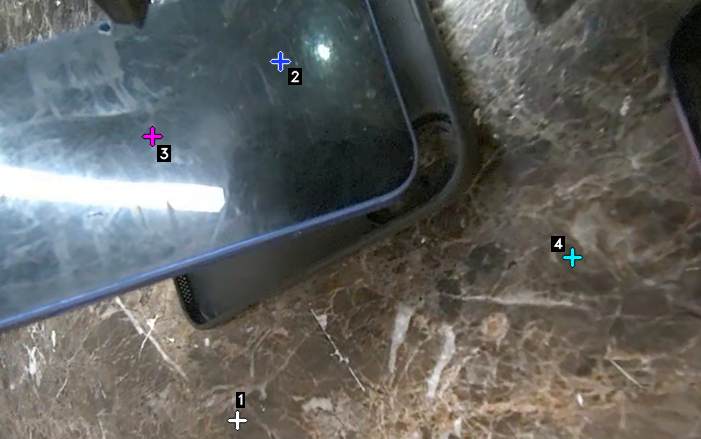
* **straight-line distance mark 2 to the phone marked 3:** 3.9cm.
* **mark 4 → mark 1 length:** 15.8cm.
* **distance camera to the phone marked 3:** 13.7cm.
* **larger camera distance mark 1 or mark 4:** Mark 1.
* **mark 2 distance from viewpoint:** 14.2cm.
